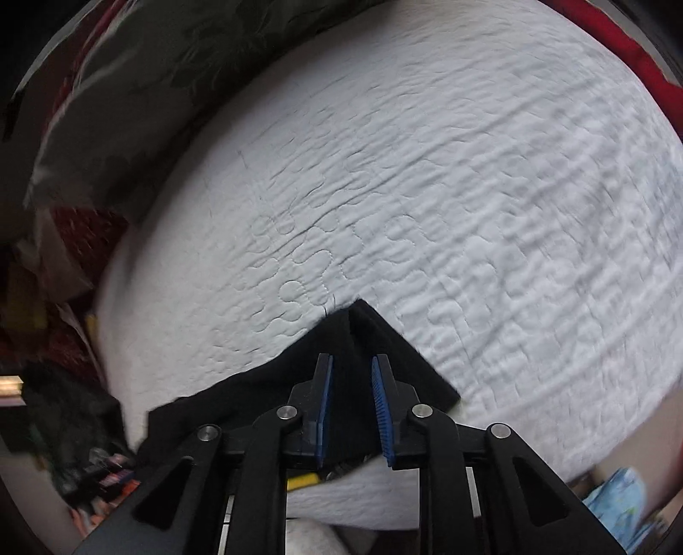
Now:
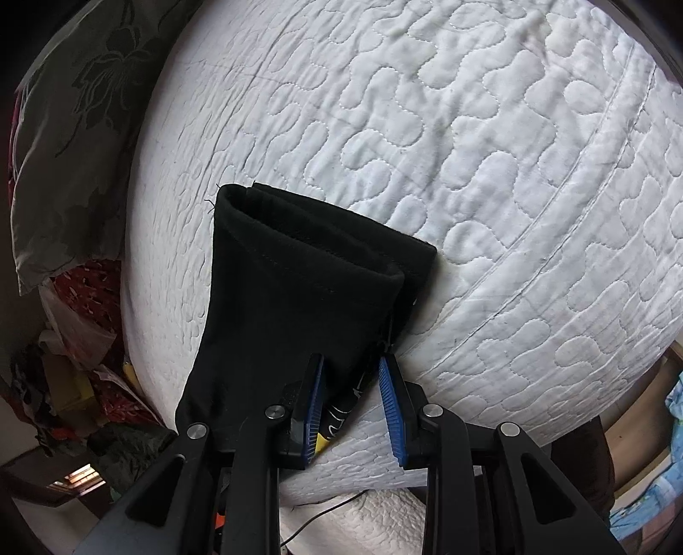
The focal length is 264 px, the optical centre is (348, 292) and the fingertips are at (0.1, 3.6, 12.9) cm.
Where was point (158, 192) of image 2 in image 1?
[225, 209]
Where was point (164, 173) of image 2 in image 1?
[240, 196]
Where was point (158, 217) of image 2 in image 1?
[216, 235]
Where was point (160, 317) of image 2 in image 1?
[171, 317]
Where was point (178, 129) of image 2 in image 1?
[276, 166]
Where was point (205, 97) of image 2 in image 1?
[319, 158]
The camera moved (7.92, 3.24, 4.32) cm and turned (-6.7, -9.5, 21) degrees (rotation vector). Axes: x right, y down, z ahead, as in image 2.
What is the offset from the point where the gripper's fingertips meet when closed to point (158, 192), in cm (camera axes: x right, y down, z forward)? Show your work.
Same point in image 1: (225, 209)
Lens distortion: too large to triangulate
Depth by eye ≈ 19.7 cm
Right of the camera ≈ -18.8 cm
Down from the camera ≈ -9.9 cm
From the fingertips = (right, down, depth) - fingertips = (-18.8, -9.9, 19.7) - (0.1, 3.6, 12.9) = (-18.9, -13.5, 6.8) cm
Would closing now pinch that exact spot? no
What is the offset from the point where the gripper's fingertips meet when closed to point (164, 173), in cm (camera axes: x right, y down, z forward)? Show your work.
Same point in image 1: (240, 196)
Lens distortion: too large to triangulate
Depth by eye ≈ 18.4 cm
Right of the camera ≈ -17.3 cm
Down from the camera ≈ -11.1 cm
From the fingertips = (right, down, depth) - fingertips = (-17.3, -11.1, 18.4) - (0.1, 3.6, 12.9) = (-17.4, -14.7, 5.5) cm
Would closing now pinch that exact spot? no
